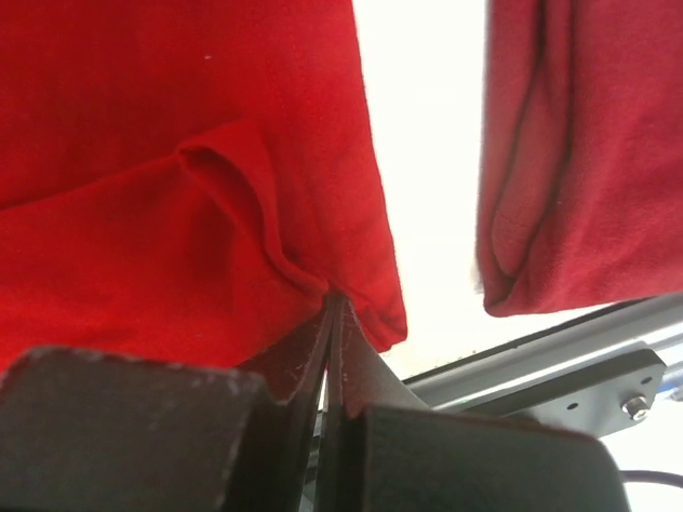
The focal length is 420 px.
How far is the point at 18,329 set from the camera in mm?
128

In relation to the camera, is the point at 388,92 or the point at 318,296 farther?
the point at 318,296

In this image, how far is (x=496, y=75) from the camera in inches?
4.08

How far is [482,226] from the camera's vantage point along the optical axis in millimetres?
138

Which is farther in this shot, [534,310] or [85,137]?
[534,310]

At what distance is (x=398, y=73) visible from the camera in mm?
102

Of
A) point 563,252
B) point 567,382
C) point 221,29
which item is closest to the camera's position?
point 221,29

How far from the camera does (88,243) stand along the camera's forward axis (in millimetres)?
117

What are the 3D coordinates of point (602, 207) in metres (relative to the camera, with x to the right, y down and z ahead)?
(0.072, -0.013, 0.115)

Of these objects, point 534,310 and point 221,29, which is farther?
point 534,310

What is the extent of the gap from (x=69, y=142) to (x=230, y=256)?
4.9 cm

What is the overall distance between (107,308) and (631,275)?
0.167 meters

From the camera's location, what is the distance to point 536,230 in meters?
0.123

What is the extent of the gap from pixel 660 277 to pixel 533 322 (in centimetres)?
5.7

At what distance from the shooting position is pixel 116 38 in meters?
0.090

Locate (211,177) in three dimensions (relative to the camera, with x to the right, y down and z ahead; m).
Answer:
(-0.033, -0.019, 0.105)

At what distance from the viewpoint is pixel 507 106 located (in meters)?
0.108

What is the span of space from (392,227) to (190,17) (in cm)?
7.9

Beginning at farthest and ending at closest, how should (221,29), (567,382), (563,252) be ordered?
(567,382) → (563,252) → (221,29)

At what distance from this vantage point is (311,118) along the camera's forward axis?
0.104 metres

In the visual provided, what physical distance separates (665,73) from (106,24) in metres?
0.128

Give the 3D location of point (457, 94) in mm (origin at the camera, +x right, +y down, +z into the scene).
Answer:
(30, -41, 109)

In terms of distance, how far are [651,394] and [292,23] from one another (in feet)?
0.841
